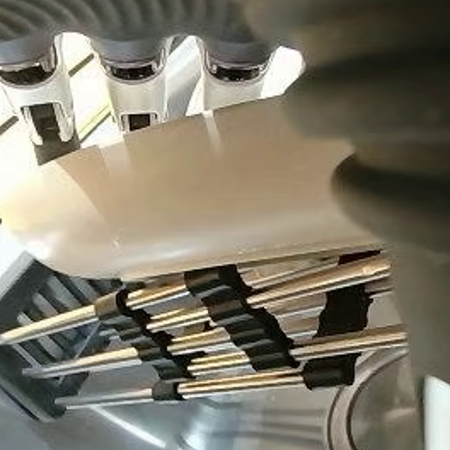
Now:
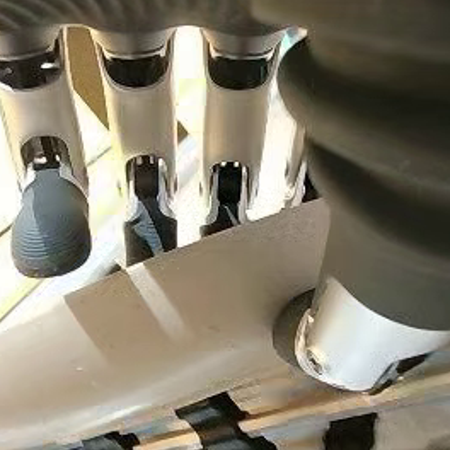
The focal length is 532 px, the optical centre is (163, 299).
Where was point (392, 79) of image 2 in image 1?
on the gripper
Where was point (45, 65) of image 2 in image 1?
on the gripper
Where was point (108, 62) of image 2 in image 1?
on the gripper
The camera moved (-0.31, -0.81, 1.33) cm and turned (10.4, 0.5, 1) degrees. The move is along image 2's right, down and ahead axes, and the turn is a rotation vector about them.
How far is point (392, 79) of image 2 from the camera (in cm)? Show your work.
Same point in image 1: it moves with the camera, so can't triangulate
Depth ≈ 5.5 cm
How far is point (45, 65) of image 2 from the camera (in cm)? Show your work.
Same point in image 1: it moves with the camera, so can't triangulate
Depth ≈ 12.0 cm
